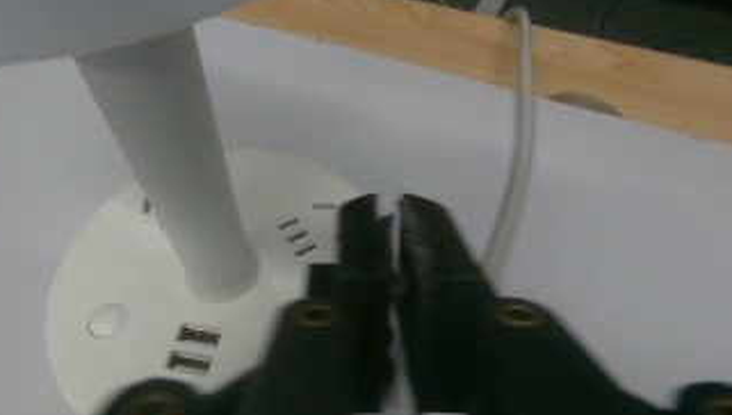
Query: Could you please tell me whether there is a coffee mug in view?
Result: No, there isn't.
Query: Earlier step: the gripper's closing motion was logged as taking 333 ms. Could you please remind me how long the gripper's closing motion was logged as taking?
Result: 333 ms.
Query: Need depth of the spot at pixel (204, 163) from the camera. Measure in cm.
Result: 11.4 cm
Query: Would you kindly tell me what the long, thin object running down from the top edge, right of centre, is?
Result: It is a pale grey or white cable.
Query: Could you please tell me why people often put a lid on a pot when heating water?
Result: A lid keeps heat and steam in, so the water boils sooner.
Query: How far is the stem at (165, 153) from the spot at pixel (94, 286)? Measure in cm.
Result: 7.8 cm
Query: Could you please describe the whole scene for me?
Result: A white object with a round base and an upright post stands on a pale surface, with sockets and a round button on its base. A light cable crosses a wooden strip behind it, and the robot's dark gripper is blurred in the foreground.
